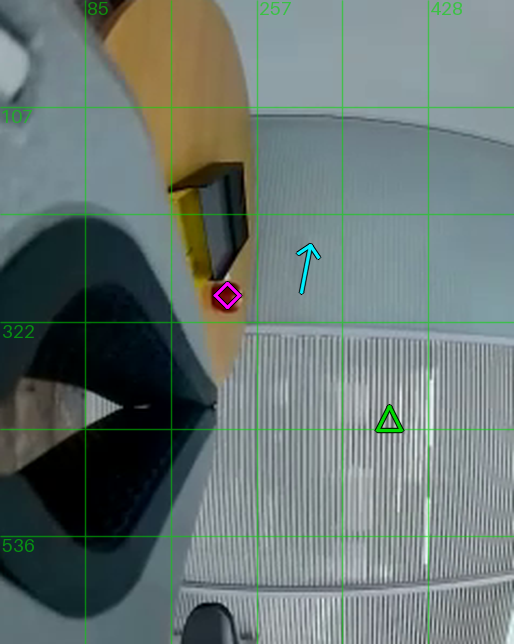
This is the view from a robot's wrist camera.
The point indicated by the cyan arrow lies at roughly 1.5 metres from the camera.
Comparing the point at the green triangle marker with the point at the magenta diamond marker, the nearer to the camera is the point at the magenta diamond marker.
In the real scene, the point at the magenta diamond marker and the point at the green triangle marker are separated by 0.8 metres, point to point.
